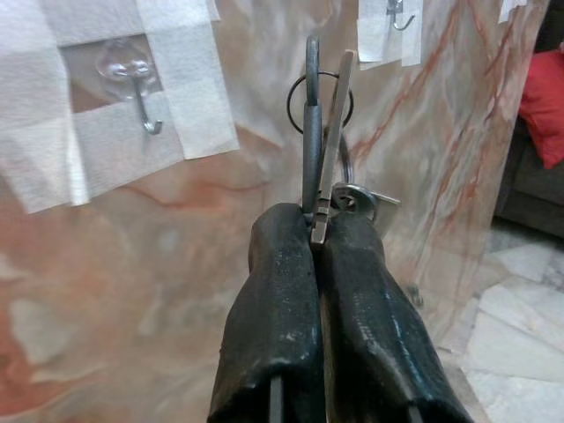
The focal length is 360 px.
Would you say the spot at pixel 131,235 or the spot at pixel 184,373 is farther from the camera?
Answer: The spot at pixel 184,373, by depth.
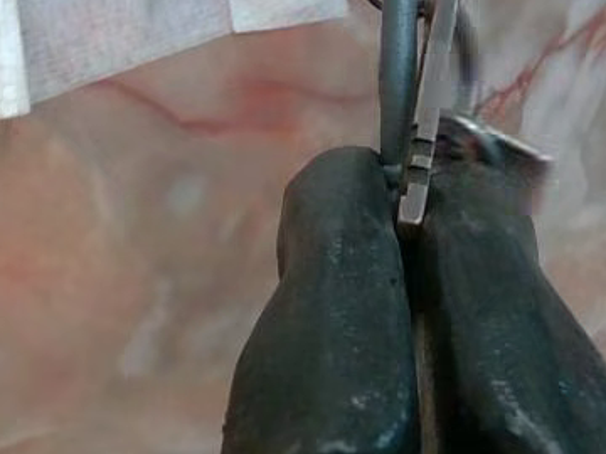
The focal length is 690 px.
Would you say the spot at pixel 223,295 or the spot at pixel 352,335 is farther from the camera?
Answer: The spot at pixel 223,295, by depth.
